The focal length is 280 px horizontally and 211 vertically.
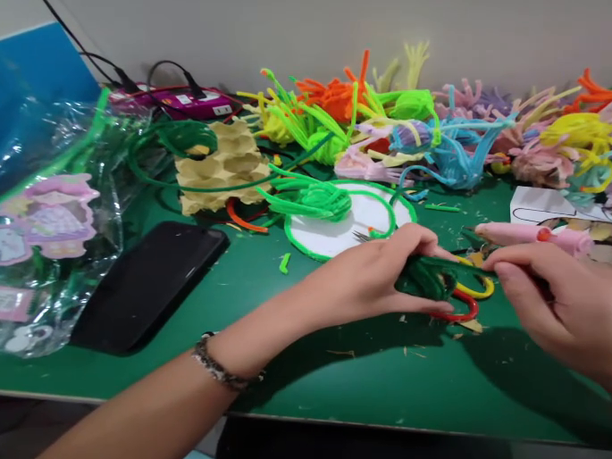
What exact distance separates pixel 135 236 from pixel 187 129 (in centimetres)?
16.6

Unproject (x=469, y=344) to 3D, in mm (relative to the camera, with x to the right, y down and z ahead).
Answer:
(146, 137, 218)

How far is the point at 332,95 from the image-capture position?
392 mm

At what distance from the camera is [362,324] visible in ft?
0.800

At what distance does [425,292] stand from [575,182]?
33.3cm

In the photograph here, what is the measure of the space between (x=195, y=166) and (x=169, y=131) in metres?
0.051

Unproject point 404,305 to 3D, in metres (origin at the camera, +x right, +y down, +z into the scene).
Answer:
(0.068, 0.069, 0.180)

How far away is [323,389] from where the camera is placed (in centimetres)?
20.8

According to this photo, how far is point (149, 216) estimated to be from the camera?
1.249 ft

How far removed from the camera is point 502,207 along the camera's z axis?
1.113 ft

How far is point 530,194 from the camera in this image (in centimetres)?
32.6

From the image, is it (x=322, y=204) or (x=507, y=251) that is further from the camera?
(x=322, y=204)

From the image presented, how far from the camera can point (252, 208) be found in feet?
1.214

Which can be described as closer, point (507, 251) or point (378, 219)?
point (507, 251)

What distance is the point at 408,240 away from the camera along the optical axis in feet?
0.562

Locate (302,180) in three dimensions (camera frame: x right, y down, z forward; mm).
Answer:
(0, -71, 335)

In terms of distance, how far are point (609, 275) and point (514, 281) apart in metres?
0.041

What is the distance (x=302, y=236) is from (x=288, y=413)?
214 millimetres

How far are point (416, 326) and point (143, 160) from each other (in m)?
0.430

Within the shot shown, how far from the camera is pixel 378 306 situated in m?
0.178
